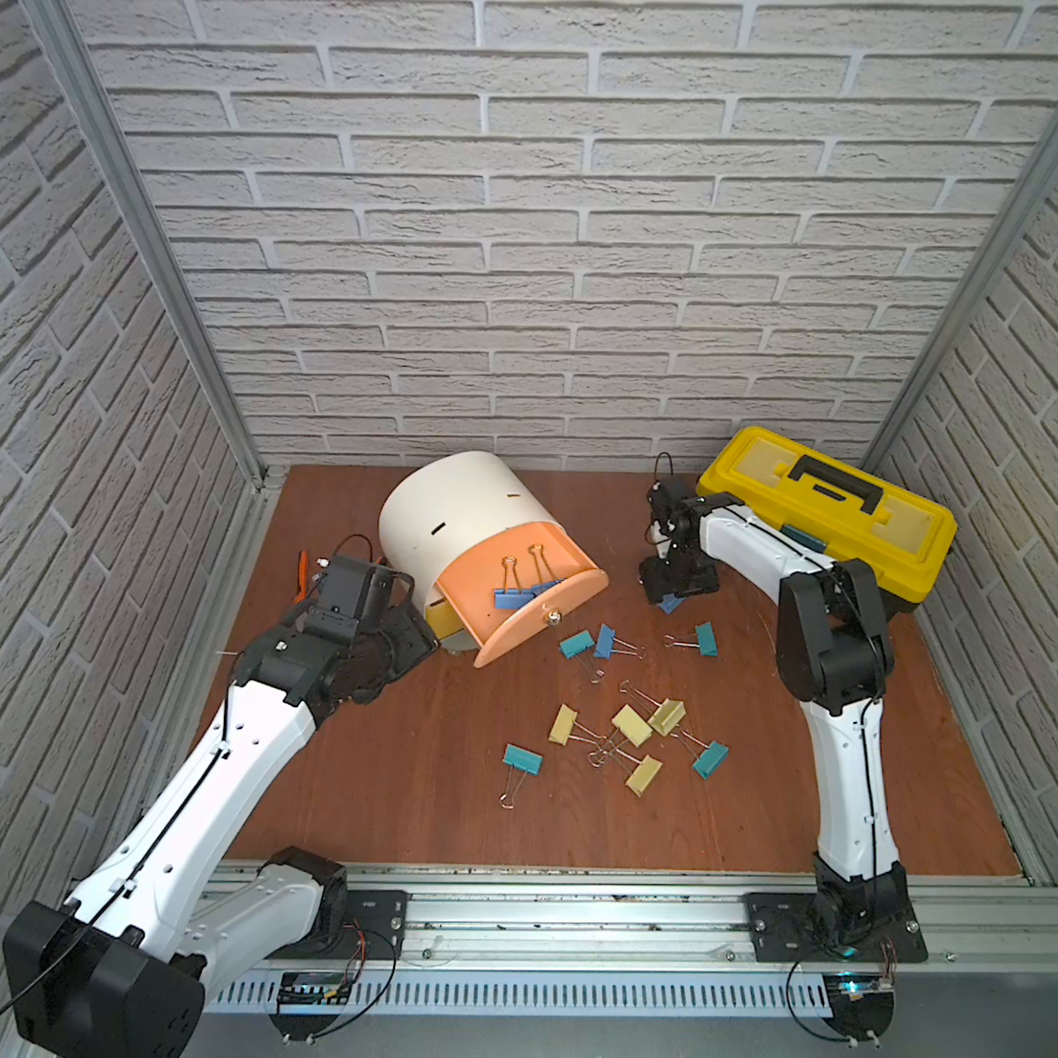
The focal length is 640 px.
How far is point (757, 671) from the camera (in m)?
0.973
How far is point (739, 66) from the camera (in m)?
0.757
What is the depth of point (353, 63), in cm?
75.2
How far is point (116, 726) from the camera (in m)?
0.861
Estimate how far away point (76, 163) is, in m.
0.774
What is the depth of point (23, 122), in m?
0.686
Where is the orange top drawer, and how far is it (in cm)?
(470, 588), 84.3 cm
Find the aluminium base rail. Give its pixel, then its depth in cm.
(597, 920), 77.2 cm
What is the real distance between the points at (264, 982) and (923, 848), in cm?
81.6
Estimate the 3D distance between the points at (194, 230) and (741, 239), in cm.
78.2
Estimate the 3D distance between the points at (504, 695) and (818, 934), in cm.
48.0
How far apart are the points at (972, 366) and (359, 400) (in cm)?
99.7
